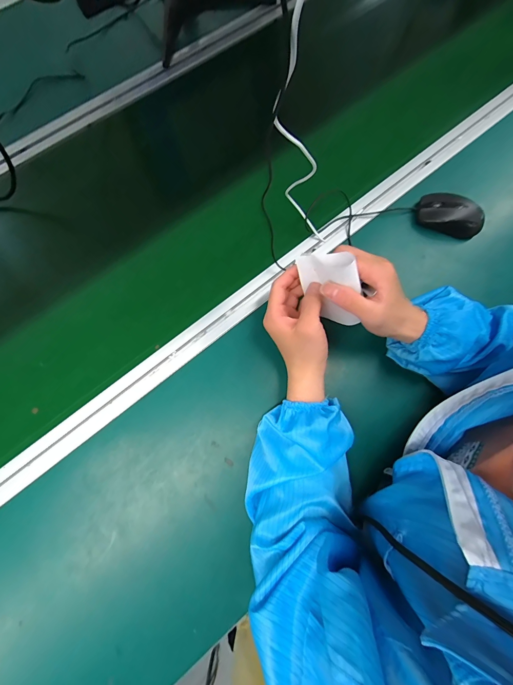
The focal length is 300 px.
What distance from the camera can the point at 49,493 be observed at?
402 mm

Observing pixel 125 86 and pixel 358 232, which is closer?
pixel 358 232

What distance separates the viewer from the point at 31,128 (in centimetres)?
56.0

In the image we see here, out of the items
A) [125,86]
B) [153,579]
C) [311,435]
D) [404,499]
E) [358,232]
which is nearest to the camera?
[404,499]

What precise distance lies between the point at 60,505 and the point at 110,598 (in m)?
0.129

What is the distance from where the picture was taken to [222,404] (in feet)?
1.464

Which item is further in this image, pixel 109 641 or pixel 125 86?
pixel 125 86

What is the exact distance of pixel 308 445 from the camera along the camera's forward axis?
343 mm

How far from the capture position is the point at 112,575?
37.2 centimetres

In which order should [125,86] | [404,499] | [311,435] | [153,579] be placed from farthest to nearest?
1. [125,86]
2. [153,579]
3. [311,435]
4. [404,499]

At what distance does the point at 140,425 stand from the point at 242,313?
219 mm

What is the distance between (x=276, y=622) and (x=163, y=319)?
0.375 meters

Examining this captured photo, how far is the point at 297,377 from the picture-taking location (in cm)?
37.5

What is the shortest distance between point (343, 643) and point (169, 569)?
0.846 feet

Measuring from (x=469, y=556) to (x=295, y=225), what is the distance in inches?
19.44

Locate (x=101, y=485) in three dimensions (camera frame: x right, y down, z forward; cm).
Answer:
(-20.5, 18.9, 40.2)

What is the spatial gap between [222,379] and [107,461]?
0.623 ft

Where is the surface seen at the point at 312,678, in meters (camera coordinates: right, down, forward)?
(0.044, 0.266, 0.241)

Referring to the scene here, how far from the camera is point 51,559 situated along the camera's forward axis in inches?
14.87

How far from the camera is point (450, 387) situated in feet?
1.388

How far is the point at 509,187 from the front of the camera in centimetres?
54.6

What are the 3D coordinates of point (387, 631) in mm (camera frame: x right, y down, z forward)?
(85, 187, 198)
